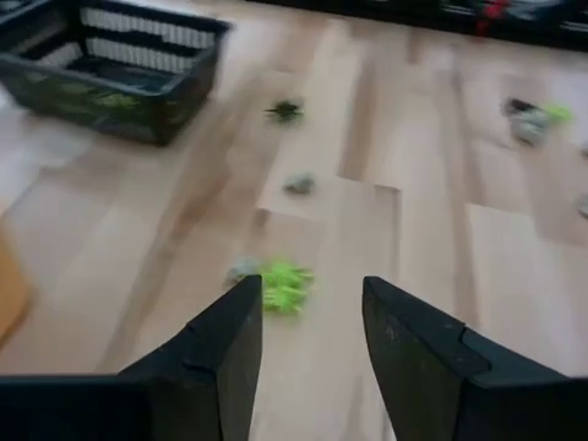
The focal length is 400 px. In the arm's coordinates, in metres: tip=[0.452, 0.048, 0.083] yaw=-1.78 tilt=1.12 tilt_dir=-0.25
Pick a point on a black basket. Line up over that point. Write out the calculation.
Black basket: pixel (101, 63)
Going straight down, the gripper lands at: (289, 407)
Gap right in the picture: about -0.159 m
Gap up in the picture: about 0.279 m
Picture right, in the arm's axes = (cos(yaw), sin(yaw)) = (cos(-1.78), sin(-1.78)) = (-0.208, -0.978)
Picture up, in the arm's axes = (-sin(yaw), cos(yaw)) = (0.978, -0.208)
Move = gap right * picture right + gap up * picture up = -0.159 * (-0.208, -0.978) + 0.279 * (0.978, -0.208) = (0.306, 0.097) m
New position = tip + move = (0.452, 0.048) + (0.306, 0.097) = (0.758, 0.145) m
Distance to move = sqrt(0.306^2 + 0.097^2) = 0.321 m
Lined up already (within 0.02 m)? 0.321 >= 0.02, so no
